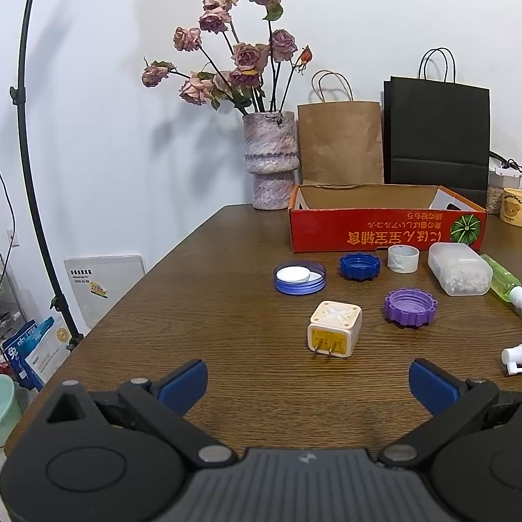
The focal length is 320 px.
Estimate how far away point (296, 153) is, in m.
0.74
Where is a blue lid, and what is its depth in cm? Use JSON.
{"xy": [358, 267], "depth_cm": 42.6}
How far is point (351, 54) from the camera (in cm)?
67.6
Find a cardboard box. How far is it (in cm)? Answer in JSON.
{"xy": [366, 217], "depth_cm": 47.9}
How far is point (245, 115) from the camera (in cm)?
67.8
